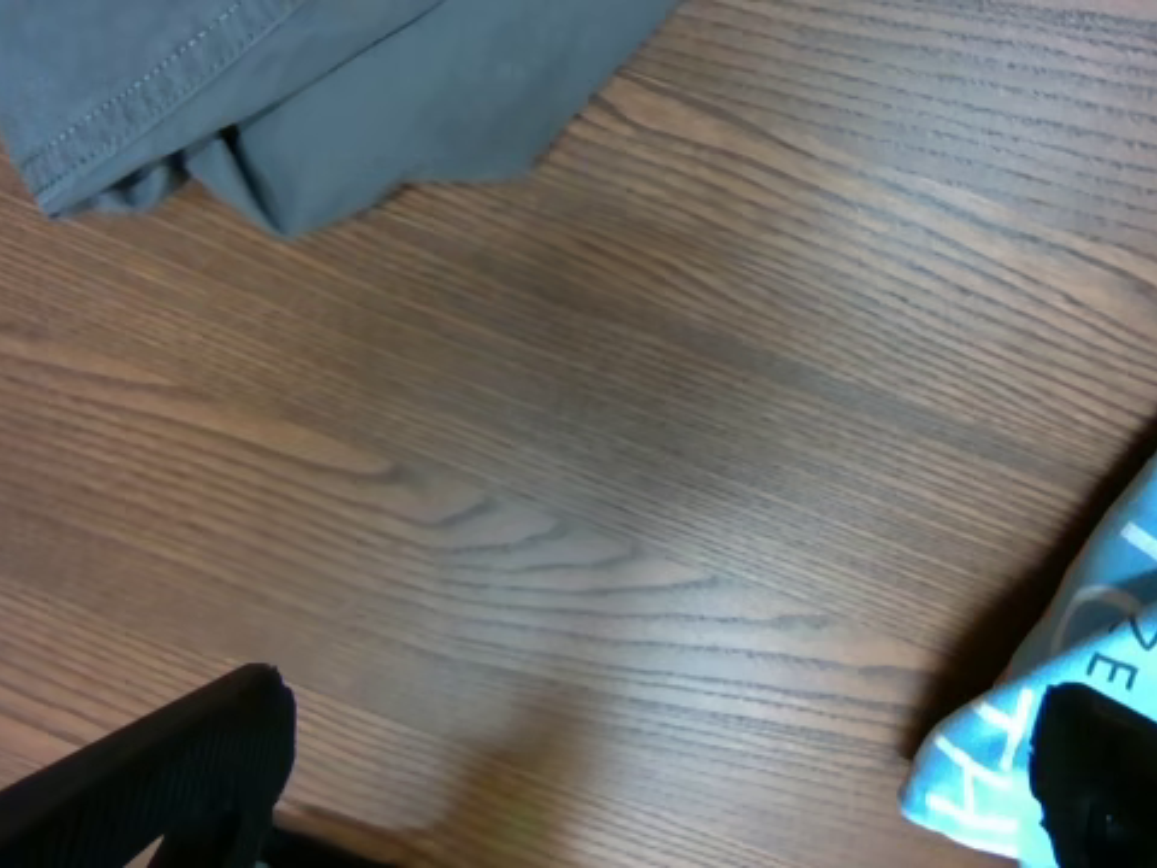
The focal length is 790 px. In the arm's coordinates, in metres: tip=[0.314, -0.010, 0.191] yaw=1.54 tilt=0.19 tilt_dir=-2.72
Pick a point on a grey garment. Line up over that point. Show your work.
Grey garment: pixel (304, 100)
Spot straight below the gripper: (712, 375)
Error right in the image ≈ -0.109 m
Error up in the image ≈ 0.086 m
Image right, in the arm's axes = (cos(yaw), sin(yaw)) = (cos(1.54), sin(1.54)) = (0.031, 1.000)
Image up, in the arm's axes = (-sin(yaw), cos(yaw)) = (-1.000, 0.031)
Move = error right × image right + error up × image up = -0.109 × (0.031, 1.000) + 0.086 × (-1.000, 0.031) = (-0.089, -0.106) m
Goal = tip + move = (0.314, -0.010) + (-0.089, -0.106) = (0.225, -0.116) m
Distance to move = √((-0.089)² + (-0.106)²) = 0.138 m
Lined up before the move (within 0.02 m)? 0.138 ≥ 0.02, so no
